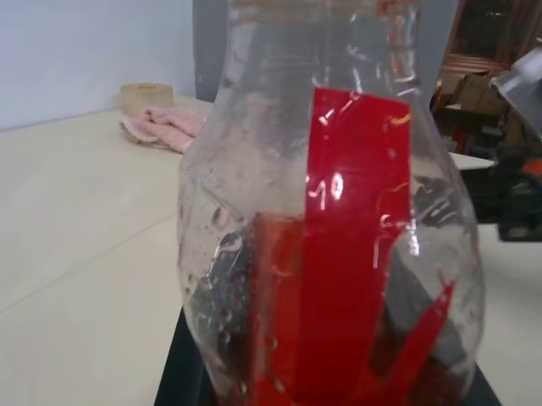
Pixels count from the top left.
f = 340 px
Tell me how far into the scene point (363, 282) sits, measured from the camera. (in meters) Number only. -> 0.073
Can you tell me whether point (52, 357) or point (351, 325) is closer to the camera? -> point (351, 325)
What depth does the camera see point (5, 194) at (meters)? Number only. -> 0.357
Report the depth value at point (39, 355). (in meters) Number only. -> 0.197
